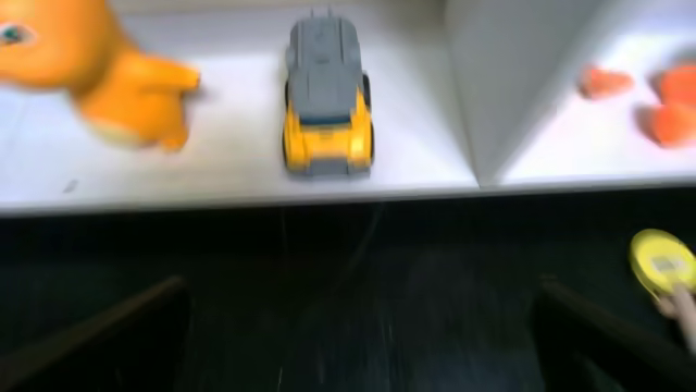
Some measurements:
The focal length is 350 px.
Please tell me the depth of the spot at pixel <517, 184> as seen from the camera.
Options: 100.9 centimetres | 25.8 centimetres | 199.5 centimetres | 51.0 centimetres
25.8 centimetres
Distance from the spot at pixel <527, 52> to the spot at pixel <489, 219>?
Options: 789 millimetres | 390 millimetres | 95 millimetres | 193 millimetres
193 millimetres
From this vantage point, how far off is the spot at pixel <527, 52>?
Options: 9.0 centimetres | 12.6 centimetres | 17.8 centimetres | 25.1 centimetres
17.8 centimetres
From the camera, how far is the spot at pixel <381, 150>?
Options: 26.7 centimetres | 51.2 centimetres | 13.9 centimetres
26.7 centimetres
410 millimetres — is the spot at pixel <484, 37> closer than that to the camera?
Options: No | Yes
Yes
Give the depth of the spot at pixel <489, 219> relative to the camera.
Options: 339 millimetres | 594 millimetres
339 millimetres
